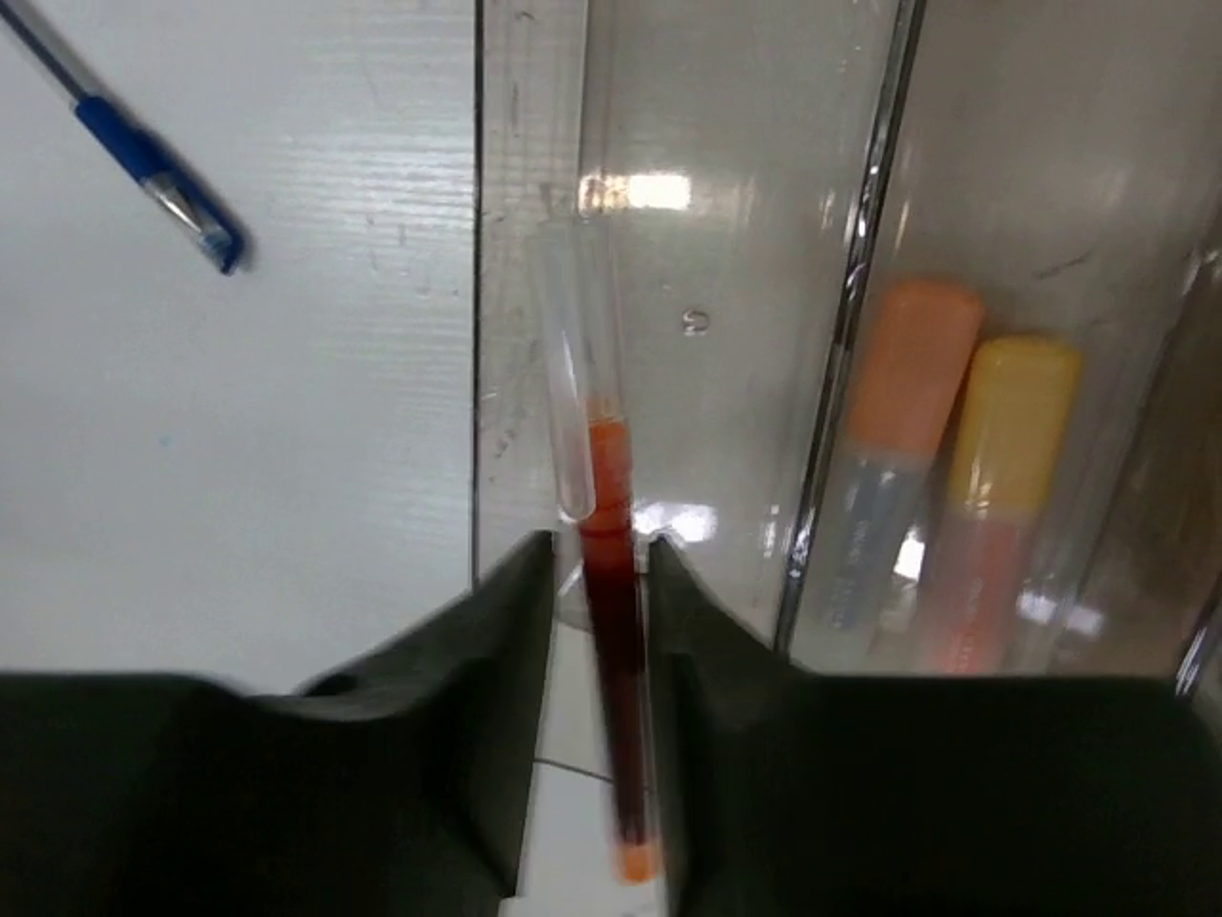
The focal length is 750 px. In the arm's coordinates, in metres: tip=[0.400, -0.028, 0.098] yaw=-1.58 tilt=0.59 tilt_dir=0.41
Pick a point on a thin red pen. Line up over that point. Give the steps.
Thin red pen: pixel (611, 574)
Where the gripper would land: (598, 549)
Error right in the picture ≈ 0.004 m
Error up in the picture ≈ -0.002 m
Picture right, in the arm's axes = (cos(yaw), sin(yaw)) = (cos(-1.58), sin(-1.58)) = (-0.009, -1.000)
Picture up, in the arm's axes = (-sin(yaw), cos(yaw)) = (1.000, -0.009)
Move = error right * picture right + error up * picture up = 0.004 * (-0.009, -1.000) + (-0.002) * (1.000, -0.009) = (-0.002, -0.004) m
Target = tip + move = (0.400, -0.028) + (-0.002, -0.004) = (0.398, -0.032) m
Length of the move = sqrt((-0.002)^2 + (-0.004)^2) = 0.004 m
Lined up to begin with (within 0.02 m)? 0.004 < 0.02, so yes
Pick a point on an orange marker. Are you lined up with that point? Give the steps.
Orange marker: pixel (898, 440)
Where the gripper would land: (598, 549)
Error right in the picture ≈ 0.059 m
Error up in the picture ≈ 0.008 m
Picture right, in the arm's axes = (cos(yaw), sin(yaw)) = (cos(-1.58), sin(-1.58)) = (-0.009, -1.000)
Picture up, in the arm's axes = (-sin(yaw), cos(yaw)) = (1.000, -0.009)
Move = error right * picture right + error up * picture up = 0.059 * (-0.009, -1.000) + 0.008 * (1.000, -0.009) = (0.007, -0.059) m
Target = tip + move = (0.400, -0.028) + (0.007, -0.059) = (0.407, -0.087) m
Length of the move = sqrt(0.007^2 + (-0.059)^2) = 0.059 m
Lined up (within 0.02 m)? 0.059 >= 0.02, so no
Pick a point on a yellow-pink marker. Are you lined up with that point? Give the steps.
Yellow-pink marker: pixel (997, 478)
Where the gripper would land: (598, 549)
Error right in the picture ≈ 0.083 m
Error up in the picture ≈ 0.001 m
Picture right, in the arm's axes = (cos(yaw), sin(yaw)) = (cos(-1.58), sin(-1.58)) = (-0.009, -1.000)
Picture up, in the arm's axes = (-sin(yaw), cos(yaw)) = (1.000, -0.009)
Move = error right * picture right + error up * picture up = 0.083 * (-0.009, -1.000) + 0.001 * (1.000, -0.009) = (0.000, -0.083) m
Target = tip + move = (0.400, -0.028) + (0.000, -0.083) = (0.400, -0.111) m
Length of the move = sqrt(0.000^2 + (-0.083)^2) = 0.083 m
Lined up (within 0.02 m)? 0.083 >= 0.02, so no
